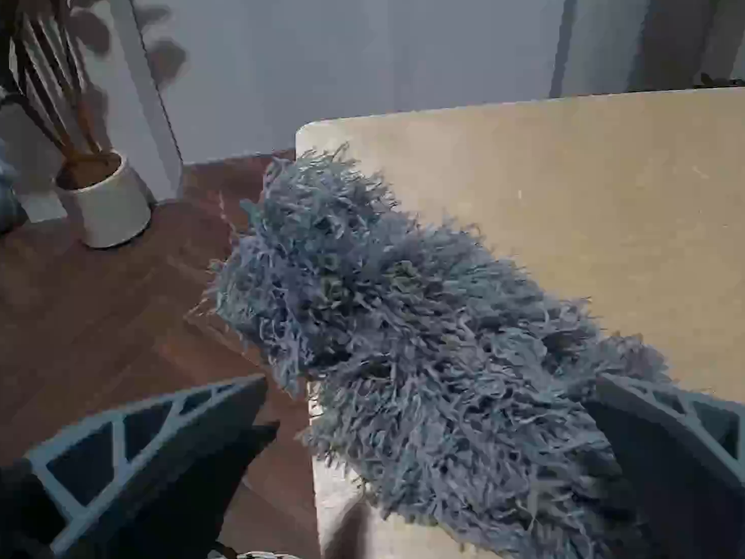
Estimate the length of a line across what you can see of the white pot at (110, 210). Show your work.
Real size ≈ 21.8 cm
Edges: (72, 222), (142, 186)
Size in the image = √((142 - 72)² + (222 - 186)²) = 79 px
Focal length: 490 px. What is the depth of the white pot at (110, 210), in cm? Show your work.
Depth = focal length × real size / size in the image = 490 × 21.8 / 79 = 135.2 cm
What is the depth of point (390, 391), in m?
0.197
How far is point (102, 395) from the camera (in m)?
1.015
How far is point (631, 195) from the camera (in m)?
0.351
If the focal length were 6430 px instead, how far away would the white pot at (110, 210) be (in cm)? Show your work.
Depth = focal length × real size / size in the image = 6430 × 21.8 / 79 = 1774.4 cm
